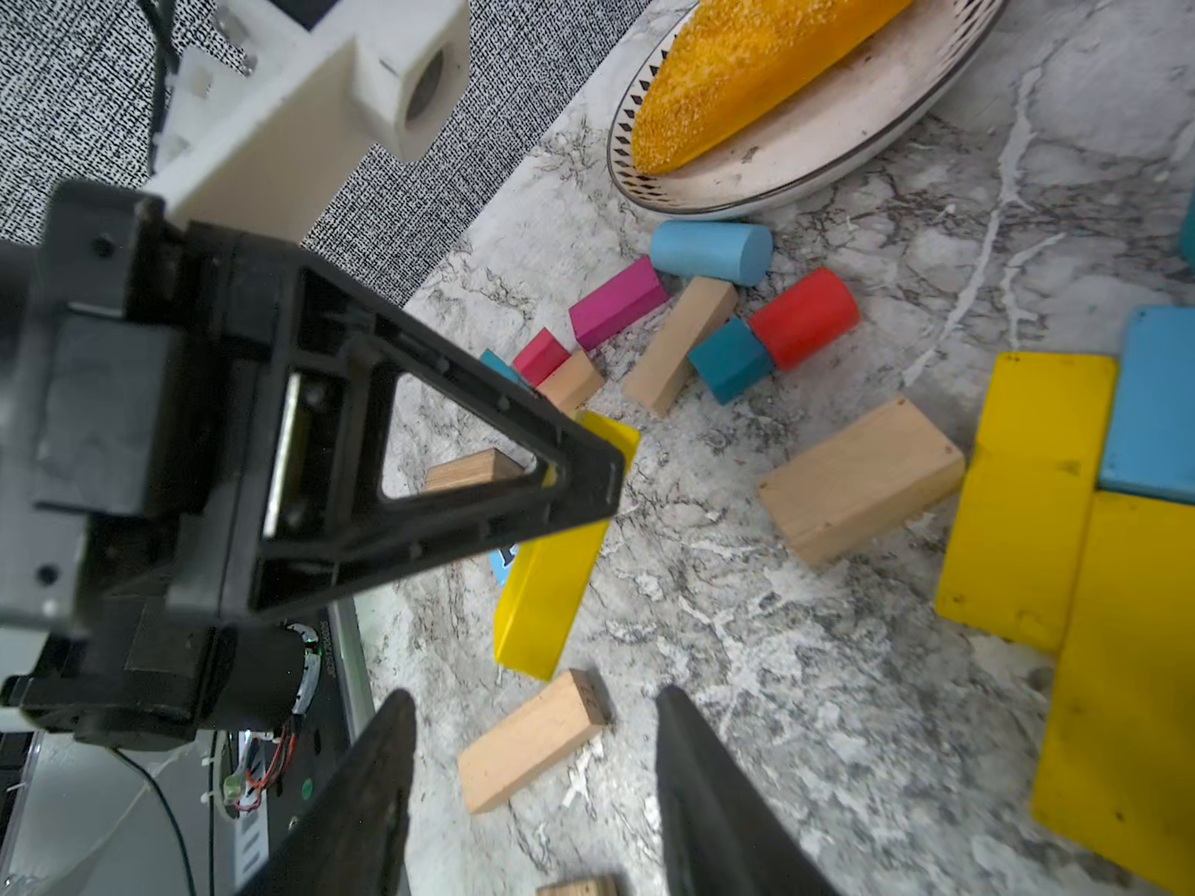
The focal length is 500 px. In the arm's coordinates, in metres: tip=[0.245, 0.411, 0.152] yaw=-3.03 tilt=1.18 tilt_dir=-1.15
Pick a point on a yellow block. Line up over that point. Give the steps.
Yellow block: at (1013, 552)
Going straight down, the gripper lands at: (756, 767)
Error right in the picture ≈ 0.097 m
Error up in the picture ≈ 0.049 m
Picture right, in the arm's axes = (cos(yaw), sin(yaw)) = (cos(-3.03), sin(-3.03)) = (-0.994, -0.111)
Picture up, in the arm's axes = (-sin(yaw), cos(yaw)) = (0.111, -0.994)
Move = error right · picture right + error up · picture up = 0.097 · (-0.994, -0.111) + 0.049 · (0.111, -0.994) = (-0.091, -0.059) m
New position = tip + move = (0.245, 0.411) + (-0.091, -0.059) = (0.154, 0.352) m
Distance to move = √((-0.091)² + (-0.059)²) = 0.108 m
Already lined up (within 0.02 m)? 0.108 ≥ 0.02, so no
